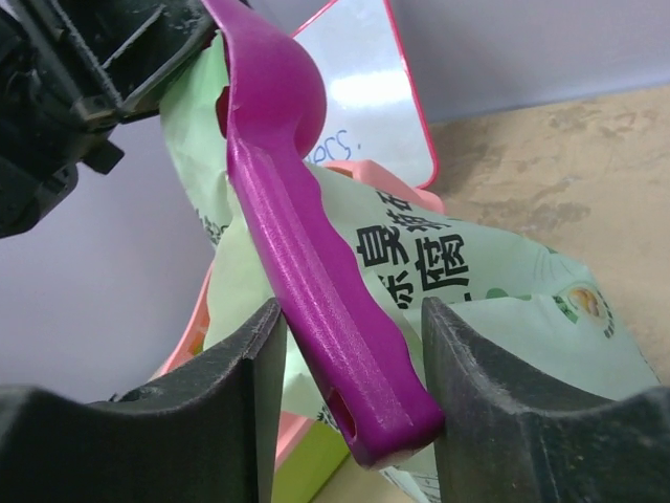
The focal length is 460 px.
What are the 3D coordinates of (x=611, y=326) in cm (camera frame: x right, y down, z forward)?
(11.7, 3.2, 18.4)

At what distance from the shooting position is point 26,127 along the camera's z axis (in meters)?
0.32

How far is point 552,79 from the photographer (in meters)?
0.58

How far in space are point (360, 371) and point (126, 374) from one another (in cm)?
88.0

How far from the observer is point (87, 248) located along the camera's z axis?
0.81 m

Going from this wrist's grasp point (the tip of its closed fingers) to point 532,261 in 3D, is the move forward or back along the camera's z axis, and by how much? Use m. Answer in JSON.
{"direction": "forward", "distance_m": 0.061}

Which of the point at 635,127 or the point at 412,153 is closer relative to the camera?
the point at 635,127

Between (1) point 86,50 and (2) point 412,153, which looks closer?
(1) point 86,50

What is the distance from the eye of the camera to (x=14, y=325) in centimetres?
77.6

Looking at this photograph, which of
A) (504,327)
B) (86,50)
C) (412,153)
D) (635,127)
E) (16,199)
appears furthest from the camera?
(412,153)

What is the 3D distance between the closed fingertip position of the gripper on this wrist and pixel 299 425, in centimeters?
22.2

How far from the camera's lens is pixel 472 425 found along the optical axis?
0.08 metres

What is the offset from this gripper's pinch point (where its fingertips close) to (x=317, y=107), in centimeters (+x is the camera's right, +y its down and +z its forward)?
(-1.4, -7.2, 2.5)

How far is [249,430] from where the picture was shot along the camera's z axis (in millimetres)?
91

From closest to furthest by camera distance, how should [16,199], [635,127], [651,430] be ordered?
[651,430] → [16,199] → [635,127]

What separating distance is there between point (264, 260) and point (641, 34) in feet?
1.77

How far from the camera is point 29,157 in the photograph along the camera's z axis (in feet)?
1.08

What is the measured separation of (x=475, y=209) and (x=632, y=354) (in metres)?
0.36

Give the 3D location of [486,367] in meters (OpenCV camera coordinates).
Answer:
(0.029, 0.022, 0.085)

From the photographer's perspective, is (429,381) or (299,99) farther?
(299,99)

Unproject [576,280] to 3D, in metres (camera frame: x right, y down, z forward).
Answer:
(0.110, 0.013, 0.201)

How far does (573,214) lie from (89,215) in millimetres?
758

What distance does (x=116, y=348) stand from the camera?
0.85 m

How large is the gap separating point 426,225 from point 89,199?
76.9 centimetres

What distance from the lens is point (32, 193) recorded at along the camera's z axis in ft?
1.11

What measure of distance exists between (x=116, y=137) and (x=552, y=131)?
700 mm

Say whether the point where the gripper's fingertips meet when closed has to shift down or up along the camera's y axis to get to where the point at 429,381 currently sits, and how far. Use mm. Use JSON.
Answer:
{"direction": "down", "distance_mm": 19}
